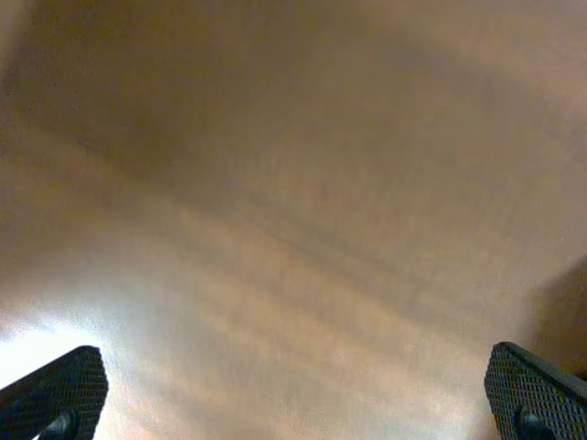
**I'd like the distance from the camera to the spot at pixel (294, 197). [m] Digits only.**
0.438

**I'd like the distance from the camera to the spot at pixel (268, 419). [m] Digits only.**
0.431

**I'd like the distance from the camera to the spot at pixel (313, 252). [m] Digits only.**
0.434

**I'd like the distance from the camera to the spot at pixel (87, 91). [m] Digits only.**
0.459

